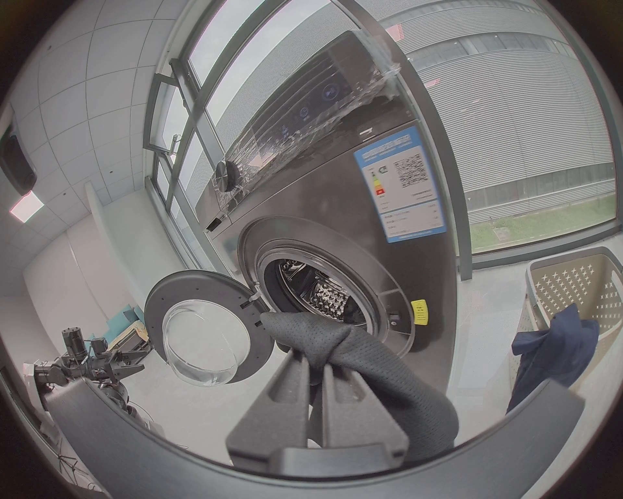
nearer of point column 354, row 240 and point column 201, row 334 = point column 354, row 240
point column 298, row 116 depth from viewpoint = 159 mm
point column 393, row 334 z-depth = 272 mm
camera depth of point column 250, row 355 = 496 mm
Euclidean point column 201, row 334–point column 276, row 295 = 278 mm
